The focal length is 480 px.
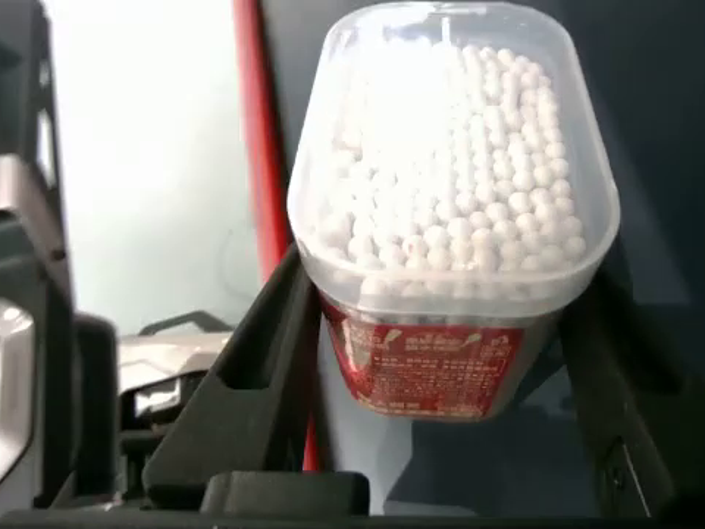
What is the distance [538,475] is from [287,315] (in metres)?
0.105

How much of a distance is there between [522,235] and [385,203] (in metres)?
0.027

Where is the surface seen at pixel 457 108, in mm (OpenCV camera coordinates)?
(23, -34, 101)

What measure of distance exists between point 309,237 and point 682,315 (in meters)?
0.144

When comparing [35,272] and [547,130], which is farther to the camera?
[35,272]

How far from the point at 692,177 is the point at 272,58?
19.8cm

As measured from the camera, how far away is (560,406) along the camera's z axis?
153 millimetres

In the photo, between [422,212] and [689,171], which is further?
[689,171]

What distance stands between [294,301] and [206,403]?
0.027 metres

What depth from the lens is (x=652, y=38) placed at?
20.2cm

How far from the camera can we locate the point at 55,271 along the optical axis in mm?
389

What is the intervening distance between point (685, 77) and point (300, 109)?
0.559ft

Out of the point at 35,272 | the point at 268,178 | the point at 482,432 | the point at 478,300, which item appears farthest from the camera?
the point at 35,272

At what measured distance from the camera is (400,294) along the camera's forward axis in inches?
3.45

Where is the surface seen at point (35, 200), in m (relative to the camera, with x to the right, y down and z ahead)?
(-0.245, -0.050, 0.393)

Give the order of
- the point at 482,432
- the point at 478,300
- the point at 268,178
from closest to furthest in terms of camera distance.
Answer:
the point at 478,300 < the point at 482,432 < the point at 268,178

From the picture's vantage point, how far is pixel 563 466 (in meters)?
0.147

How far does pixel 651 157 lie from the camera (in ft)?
0.601

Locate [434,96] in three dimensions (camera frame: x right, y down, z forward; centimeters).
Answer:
(1.8, -3.7, 10.3)

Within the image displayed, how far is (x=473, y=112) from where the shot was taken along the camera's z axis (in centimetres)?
10.1

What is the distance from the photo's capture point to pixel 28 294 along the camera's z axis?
0.370 metres

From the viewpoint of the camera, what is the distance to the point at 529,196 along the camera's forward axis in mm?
92
